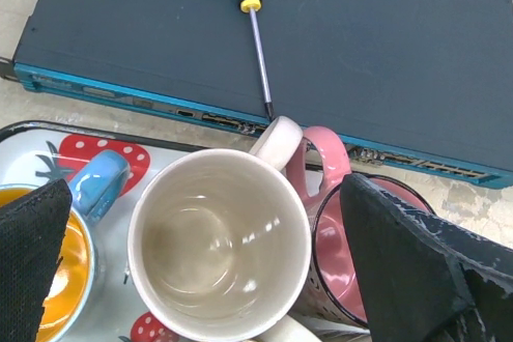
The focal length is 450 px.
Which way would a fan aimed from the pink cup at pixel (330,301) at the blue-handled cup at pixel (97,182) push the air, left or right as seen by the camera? Left
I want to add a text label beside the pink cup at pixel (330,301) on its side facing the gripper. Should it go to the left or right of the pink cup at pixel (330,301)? Left
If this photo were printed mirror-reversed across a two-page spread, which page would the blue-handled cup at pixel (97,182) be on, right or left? Right
